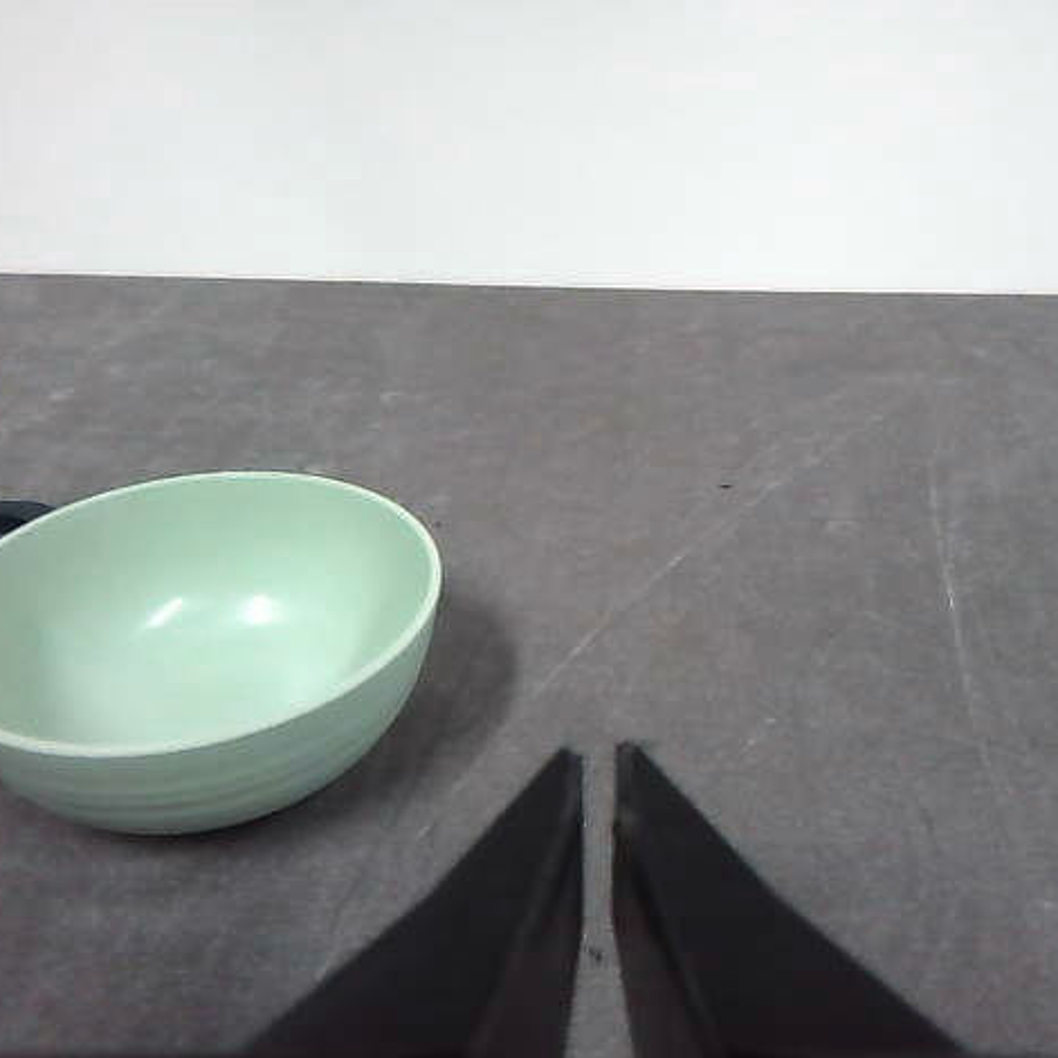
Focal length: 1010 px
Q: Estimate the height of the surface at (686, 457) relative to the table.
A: 0 millimeters
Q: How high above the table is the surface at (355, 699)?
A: 50 millimeters
